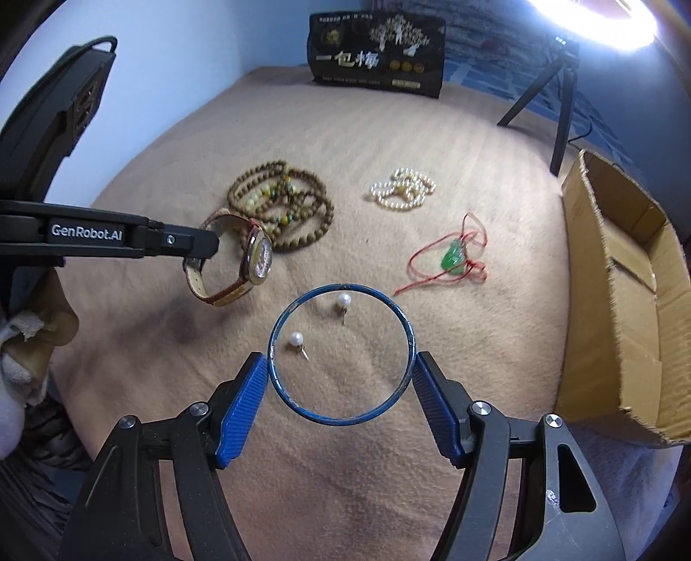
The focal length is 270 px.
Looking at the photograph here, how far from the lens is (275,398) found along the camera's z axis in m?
0.145

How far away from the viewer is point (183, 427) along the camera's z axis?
2.45 inches

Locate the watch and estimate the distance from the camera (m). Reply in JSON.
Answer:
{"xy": [255, 258], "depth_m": 0.144}

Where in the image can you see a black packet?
[375, 56]

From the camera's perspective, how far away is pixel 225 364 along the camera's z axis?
0.157 metres

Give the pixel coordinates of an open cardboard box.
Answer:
(626, 302)

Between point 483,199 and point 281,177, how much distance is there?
19.0cm

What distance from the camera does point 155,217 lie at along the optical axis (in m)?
0.244

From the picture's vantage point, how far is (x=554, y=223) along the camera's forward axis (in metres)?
0.189

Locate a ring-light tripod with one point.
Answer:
(566, 99)

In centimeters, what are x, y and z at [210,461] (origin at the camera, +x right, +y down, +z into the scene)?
(-3.7, 5.0, 5.7)

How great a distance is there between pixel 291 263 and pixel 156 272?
0.447 feet

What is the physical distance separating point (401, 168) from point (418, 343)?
0.560 feet

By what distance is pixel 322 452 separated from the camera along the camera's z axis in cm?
12.7

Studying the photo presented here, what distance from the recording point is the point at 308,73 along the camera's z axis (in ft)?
1.432

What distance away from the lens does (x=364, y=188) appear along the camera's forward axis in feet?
0.735

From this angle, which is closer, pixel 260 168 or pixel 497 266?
pixel 497 266

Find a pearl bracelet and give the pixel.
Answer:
(404, 190)

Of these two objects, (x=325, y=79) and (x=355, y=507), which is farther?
(x=325, y=79)

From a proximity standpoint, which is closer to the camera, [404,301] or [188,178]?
[404,301]

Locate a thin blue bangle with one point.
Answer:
(340, 418)

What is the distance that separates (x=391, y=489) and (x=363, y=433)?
0.125ft

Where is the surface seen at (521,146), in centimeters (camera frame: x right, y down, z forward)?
(24.6, -19.2, 26.1)
